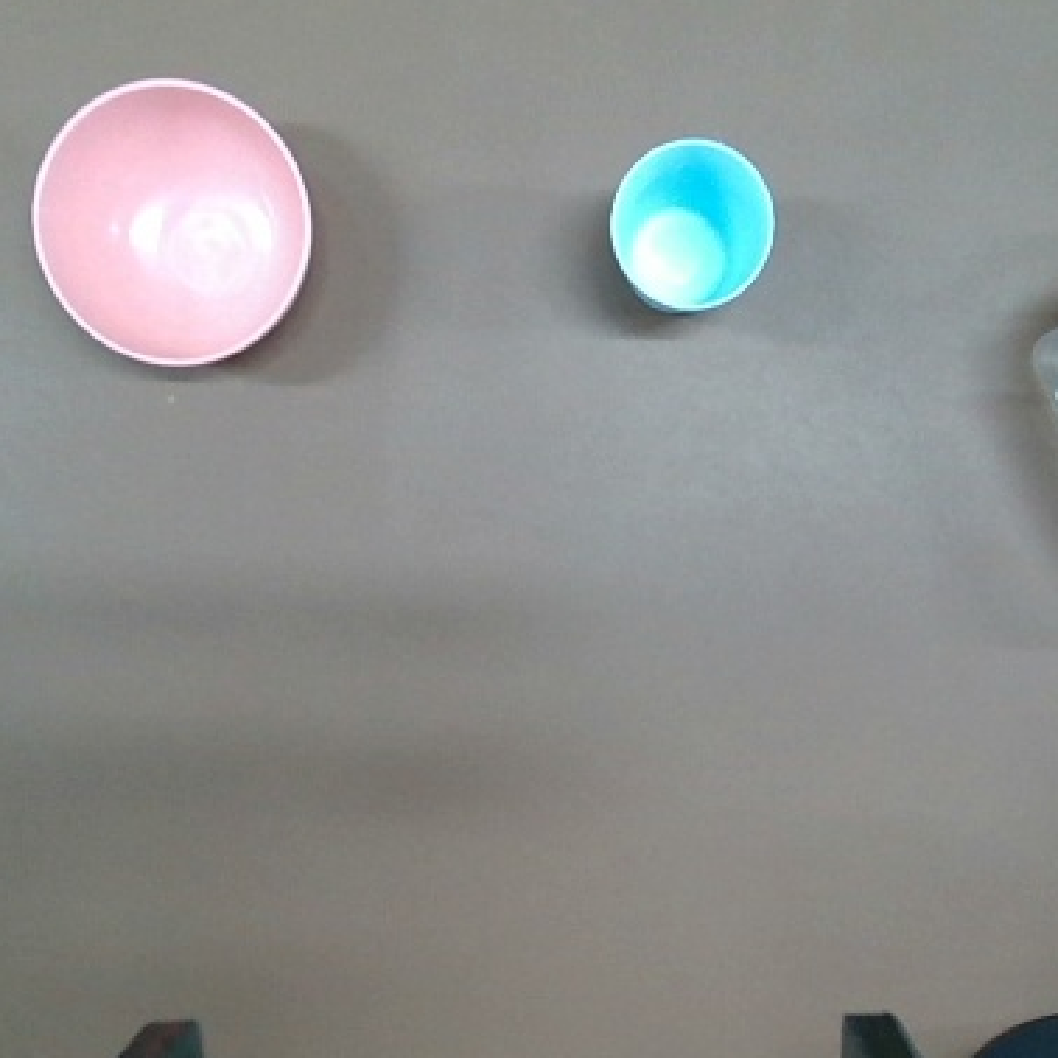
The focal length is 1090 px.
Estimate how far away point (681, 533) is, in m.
0.61
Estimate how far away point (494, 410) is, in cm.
59.7
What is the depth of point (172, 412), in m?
0.59
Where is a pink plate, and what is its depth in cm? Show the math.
Location: (174, 219)
Opposite edges: (172, 79), (172, 365)
Apparent span = 365 − 79 = 286 px
Real span ≈ 13.8 cm
Depth = focal length × real span ÷ apparent span = 1090 × 13.8 ÷ 286 = 52.6 cm
